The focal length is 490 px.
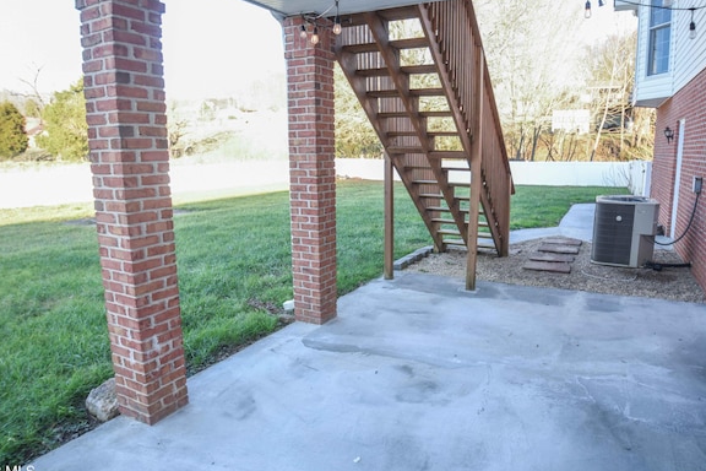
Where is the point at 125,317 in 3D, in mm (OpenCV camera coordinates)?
(-1257, 451, 2745)

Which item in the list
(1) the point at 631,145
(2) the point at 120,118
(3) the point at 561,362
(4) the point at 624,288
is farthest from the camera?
(1) the point at 631,145

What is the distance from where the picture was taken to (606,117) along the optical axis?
69.9 ft

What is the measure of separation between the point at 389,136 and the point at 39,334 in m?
3.84

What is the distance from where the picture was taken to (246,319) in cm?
445

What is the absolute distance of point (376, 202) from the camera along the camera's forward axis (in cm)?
1317

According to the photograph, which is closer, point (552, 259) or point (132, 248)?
point (132, 248)

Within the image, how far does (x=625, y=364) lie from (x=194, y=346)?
3.25 m

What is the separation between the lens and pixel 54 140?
51.4 ft

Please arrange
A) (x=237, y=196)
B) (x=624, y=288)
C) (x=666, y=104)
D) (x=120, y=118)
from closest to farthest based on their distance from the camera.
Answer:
(x=120, y=118) → (x=624, y=288) → (x=666, y=104) → (x=237, y=196)

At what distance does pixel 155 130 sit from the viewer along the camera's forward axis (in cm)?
267

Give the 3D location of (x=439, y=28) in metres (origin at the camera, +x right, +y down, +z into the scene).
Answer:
(0.73, -1.73, 4.10)

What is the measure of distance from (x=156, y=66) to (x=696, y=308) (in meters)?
5.13

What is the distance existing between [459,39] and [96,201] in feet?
11.4

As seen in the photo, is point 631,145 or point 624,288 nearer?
point 624,288

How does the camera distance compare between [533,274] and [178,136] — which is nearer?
[533,274]

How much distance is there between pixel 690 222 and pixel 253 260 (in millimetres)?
5695

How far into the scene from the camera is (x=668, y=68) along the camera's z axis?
8527mm

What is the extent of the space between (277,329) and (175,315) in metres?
1.48

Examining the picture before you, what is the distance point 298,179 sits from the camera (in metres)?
4.20

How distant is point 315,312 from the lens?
435 centimetres

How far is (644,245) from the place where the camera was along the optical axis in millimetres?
6084

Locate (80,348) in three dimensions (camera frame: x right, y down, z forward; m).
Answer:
(-2.12, 0.88, 3.87)
